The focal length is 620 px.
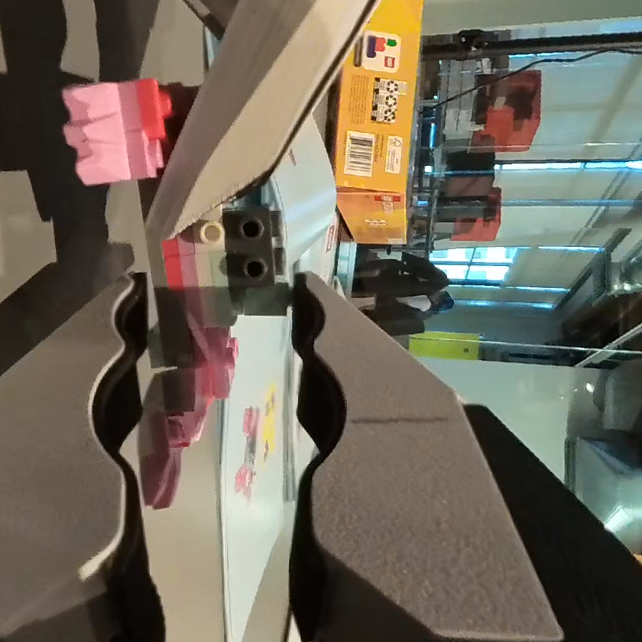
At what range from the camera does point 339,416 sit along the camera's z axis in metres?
0.10

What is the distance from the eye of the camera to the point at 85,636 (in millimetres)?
66

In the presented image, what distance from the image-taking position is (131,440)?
17.3 centimetres

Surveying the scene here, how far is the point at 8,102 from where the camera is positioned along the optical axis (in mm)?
111

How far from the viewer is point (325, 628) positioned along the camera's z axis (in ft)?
0.25
